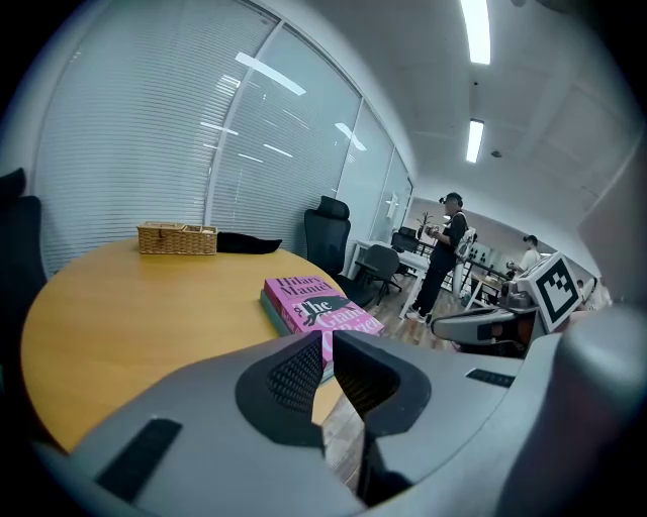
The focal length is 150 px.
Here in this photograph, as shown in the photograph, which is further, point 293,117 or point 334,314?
point 293,117

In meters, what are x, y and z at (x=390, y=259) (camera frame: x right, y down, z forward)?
(0.751, 0.017, 1.661)

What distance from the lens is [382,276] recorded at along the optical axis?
1730 millimetres

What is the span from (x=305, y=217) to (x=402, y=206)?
2.977 m

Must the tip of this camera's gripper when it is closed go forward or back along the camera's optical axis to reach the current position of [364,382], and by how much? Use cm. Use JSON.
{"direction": "back", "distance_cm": 4.0}

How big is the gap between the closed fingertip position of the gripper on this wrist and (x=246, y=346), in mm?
211

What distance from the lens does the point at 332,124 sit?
1.057 metres

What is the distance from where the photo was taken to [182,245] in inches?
16.98

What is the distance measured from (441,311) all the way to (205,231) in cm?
316.3

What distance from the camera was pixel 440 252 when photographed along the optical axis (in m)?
1.525

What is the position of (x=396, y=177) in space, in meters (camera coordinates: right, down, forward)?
(1.280, -1.434, 2.390)

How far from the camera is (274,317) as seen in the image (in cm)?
29.5

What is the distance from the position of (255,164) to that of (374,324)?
40.23 inches

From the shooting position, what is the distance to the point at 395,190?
2561 millimetres

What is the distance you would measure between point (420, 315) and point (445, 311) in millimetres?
991

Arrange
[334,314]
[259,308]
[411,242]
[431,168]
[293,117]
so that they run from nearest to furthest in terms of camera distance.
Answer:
[334,314] → [259,308] → [293,117] → [411,242] → [431,168]

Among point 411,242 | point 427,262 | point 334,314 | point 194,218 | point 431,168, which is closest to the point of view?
point 334,314

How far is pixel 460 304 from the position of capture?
2.638m

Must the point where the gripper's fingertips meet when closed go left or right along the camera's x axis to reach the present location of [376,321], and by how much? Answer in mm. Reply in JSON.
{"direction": "right", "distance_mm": 97}

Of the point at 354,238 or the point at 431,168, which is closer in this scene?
the point at 354,238

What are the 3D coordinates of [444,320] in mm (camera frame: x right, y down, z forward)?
(145, 77, 149)

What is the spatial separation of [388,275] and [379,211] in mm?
1143

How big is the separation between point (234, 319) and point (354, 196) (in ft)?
5.607

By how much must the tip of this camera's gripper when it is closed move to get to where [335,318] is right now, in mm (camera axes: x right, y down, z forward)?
(11, 60, 162)

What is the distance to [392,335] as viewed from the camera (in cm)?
142.3

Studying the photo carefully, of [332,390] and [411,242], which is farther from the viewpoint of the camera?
[411,242]

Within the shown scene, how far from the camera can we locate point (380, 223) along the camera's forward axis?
251.3 cm
